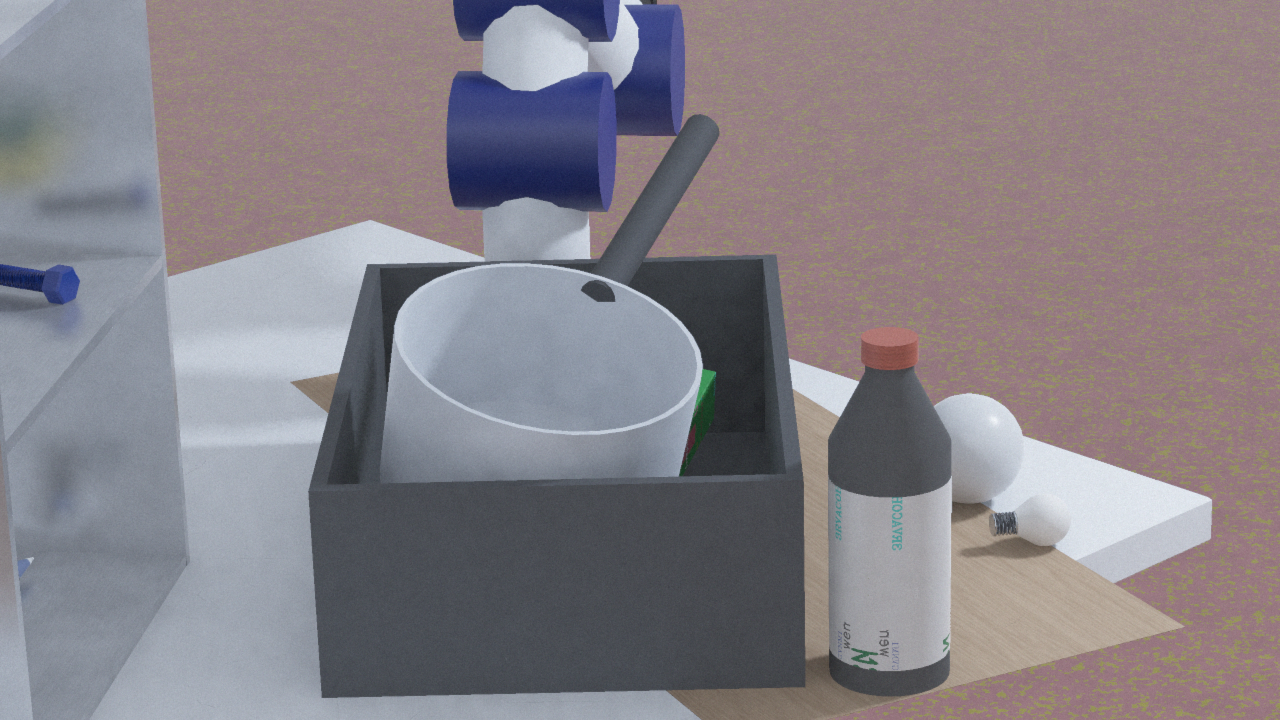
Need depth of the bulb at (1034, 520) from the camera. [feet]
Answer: 6.2
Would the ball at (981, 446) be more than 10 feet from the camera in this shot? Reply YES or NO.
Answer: NO.
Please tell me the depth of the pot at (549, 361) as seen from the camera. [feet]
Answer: 6.1
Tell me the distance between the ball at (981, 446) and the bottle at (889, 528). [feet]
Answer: 0.8
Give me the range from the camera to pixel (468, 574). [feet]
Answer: 5.6
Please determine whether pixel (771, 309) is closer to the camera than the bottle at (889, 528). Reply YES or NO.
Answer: NO.
